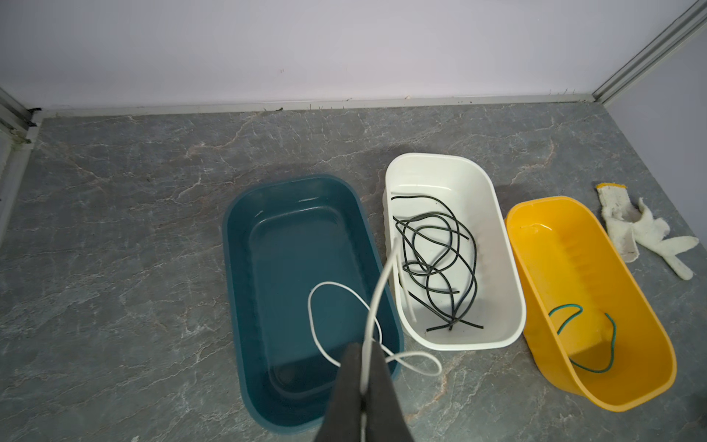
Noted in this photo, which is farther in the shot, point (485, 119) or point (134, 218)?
point (485, 119)

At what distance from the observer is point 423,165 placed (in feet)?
1.252

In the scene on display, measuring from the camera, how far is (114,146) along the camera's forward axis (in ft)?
1.205

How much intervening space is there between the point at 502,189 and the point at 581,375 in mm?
277

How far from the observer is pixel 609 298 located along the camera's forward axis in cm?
36.6

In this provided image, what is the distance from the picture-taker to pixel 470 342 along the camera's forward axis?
286 millimetres

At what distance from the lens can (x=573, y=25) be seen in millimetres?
466

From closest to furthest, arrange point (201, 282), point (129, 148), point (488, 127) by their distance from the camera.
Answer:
point (201, 282) < point (129, 148) < point (488, 127)

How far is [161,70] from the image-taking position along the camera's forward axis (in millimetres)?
378

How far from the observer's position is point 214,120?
1.348ft

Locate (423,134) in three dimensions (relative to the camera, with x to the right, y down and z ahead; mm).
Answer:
(125, -148, 473)

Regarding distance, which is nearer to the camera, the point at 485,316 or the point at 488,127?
the point at 485,316

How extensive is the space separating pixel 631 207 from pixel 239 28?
2.436 feet

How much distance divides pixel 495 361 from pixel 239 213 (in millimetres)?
380

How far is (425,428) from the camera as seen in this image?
0.293 metres

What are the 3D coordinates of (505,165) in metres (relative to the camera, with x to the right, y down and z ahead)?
(0.282, -0.093, 0.476)

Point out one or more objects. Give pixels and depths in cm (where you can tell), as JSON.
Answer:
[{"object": "teal bin", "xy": [290, 248], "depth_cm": 34.4}, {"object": "white cord", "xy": [376, 294]}]

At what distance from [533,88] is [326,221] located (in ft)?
1.910
